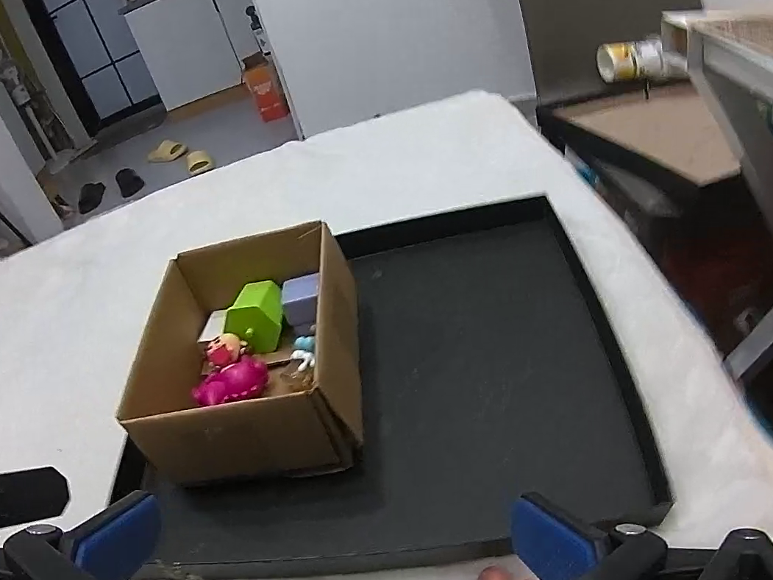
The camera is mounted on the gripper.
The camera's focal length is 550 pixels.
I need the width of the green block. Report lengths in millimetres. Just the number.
50
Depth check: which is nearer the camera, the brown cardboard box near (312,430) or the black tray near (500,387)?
brown cardboard box
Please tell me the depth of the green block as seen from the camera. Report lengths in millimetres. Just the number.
481
